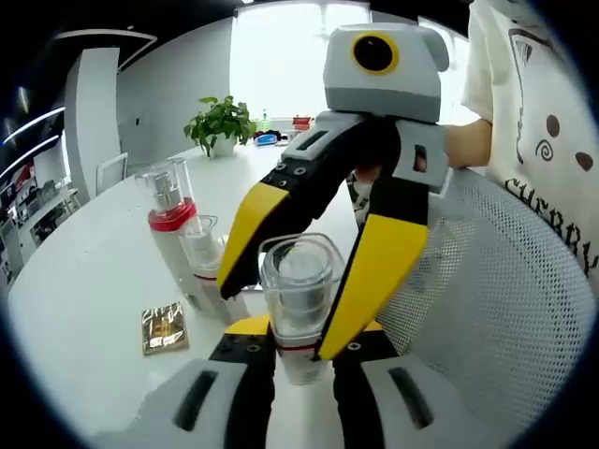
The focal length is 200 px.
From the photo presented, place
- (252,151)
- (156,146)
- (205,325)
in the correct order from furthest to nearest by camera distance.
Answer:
(156,146) → (252,151) → (205,325)

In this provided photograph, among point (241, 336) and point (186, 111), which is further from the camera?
point (186, 111)

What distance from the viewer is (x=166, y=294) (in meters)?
0.21

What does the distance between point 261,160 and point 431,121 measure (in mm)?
794

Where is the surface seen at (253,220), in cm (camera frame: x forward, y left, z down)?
(7.2, 1.9, -0.1)

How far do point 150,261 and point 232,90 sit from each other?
2550 millimetres

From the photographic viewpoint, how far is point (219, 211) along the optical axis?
40.3cm

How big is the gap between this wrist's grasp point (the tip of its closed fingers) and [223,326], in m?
0.12

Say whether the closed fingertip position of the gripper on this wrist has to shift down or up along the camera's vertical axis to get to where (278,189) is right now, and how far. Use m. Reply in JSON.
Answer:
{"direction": "up", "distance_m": 0.065}

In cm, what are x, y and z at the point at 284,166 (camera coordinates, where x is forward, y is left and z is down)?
(9.0, 0.9, -2.7)

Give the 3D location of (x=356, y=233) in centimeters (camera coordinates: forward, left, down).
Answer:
(33.5, -9.1, 1.6)

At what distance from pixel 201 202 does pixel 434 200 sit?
1.616 ft

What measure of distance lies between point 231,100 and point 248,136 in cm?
26.6

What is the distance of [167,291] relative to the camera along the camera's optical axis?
0.690 ft

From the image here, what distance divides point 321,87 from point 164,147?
2367 mm

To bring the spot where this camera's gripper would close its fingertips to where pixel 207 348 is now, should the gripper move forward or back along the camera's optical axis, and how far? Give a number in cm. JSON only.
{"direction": "forward", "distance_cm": 3.0}

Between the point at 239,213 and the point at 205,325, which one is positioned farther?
the point at 205,325

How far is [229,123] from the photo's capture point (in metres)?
0.82

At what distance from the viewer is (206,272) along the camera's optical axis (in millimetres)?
134

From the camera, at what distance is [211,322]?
0.601ft

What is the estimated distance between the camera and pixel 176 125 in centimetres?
210.9

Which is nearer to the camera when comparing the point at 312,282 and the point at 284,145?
the point at 312,282

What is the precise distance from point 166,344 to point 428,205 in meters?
0.25

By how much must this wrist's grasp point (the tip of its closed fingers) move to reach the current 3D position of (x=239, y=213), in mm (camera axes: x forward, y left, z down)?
(-47, 24, -55)

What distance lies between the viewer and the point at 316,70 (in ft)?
6.08

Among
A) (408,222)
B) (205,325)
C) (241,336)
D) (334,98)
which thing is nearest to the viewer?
(408,222)

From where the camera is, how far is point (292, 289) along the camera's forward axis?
0.06 m
